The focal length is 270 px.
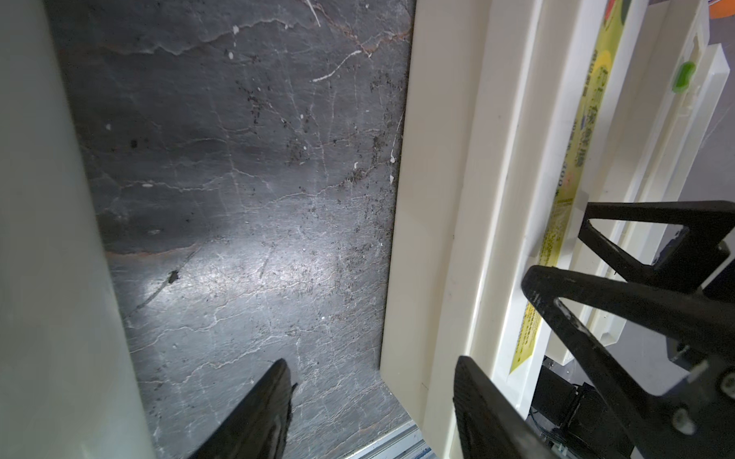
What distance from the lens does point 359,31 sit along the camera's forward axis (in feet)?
0.463

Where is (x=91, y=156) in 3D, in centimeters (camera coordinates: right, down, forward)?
(-10.1, -2.5, 10.1)

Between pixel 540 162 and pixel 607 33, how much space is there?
60 millimetres

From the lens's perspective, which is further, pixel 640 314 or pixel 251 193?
pixel 251 193

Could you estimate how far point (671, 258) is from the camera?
6.33 inches

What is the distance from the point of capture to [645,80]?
242mm

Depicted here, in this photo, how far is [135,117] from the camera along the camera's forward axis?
104 mm

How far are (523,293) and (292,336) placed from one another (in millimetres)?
135

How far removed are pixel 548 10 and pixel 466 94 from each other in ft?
0.132

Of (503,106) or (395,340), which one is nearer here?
(503,106)

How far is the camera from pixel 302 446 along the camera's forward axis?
20.7 cm

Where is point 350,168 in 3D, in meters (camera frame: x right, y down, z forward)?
(-0.010, -0.034, 0.161)

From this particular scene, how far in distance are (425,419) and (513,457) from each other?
14.4 cm

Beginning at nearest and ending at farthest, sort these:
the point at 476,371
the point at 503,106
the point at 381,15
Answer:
the point at 476,371 → the point at 503,106 → the point at 381,15

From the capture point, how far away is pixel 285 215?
0.148 m

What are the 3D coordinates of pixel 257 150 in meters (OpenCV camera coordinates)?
(-0.053, -0.036, 0.131)

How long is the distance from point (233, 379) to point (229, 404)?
0.052 ft

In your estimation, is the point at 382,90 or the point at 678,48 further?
the point at 678,48

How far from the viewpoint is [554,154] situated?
0.377 ft

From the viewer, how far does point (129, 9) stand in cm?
9.5

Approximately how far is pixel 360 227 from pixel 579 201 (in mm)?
124

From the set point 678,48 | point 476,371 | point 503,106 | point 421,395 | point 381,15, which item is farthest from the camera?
point 678,48

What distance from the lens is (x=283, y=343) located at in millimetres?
171
